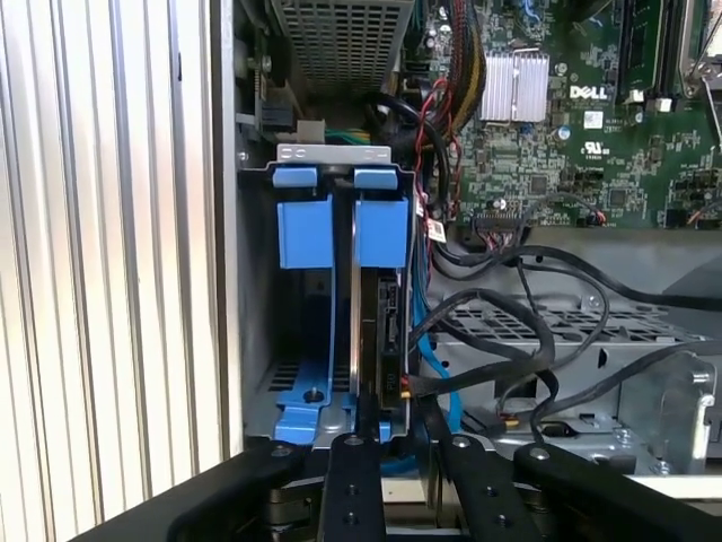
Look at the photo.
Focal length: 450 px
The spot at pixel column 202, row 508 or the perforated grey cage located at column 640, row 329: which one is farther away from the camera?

perforated grey cage located at column 640, row 329

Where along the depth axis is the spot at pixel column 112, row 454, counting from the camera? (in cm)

34.4

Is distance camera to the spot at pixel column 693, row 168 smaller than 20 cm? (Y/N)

N

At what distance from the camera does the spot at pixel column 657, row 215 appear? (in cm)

31.9

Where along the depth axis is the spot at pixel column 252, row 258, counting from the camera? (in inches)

7.5

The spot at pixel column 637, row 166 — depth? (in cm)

31.2

